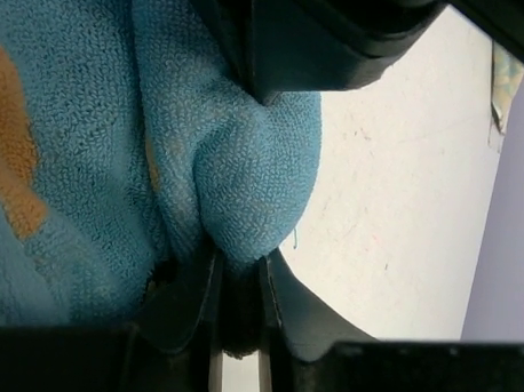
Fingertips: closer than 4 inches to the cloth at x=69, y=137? Yes.
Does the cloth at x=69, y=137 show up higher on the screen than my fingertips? Yes.
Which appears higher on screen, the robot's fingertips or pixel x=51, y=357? The robot's fingertips.
